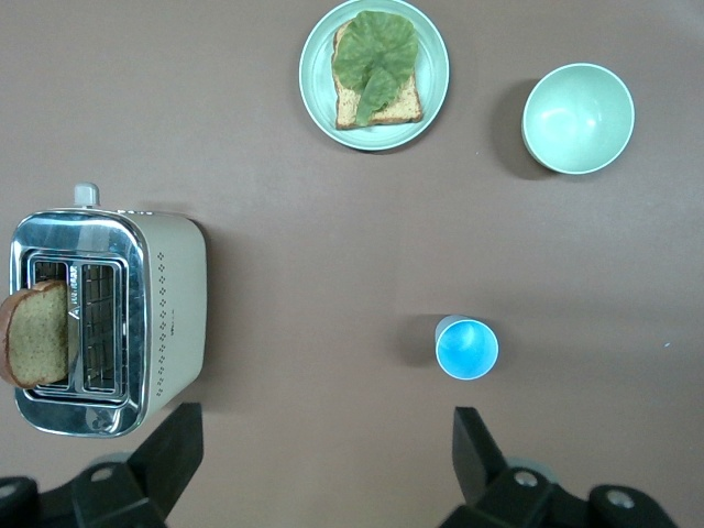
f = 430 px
nearer item, point (85, 419) vs point (303, 219):
point (85, 419)
point (449, 199) depth value (cm):
59.8
measured distance point (85, 419) to point (653, 112) (cm):
81.0
depth to point (339, 406) (cm):
63.5
estimated depth of point (635, 213) (cm):
58.7
point (283, 447) depth value (cm):
64.5
viewer distance to point (653, 112) (cm):
57.3
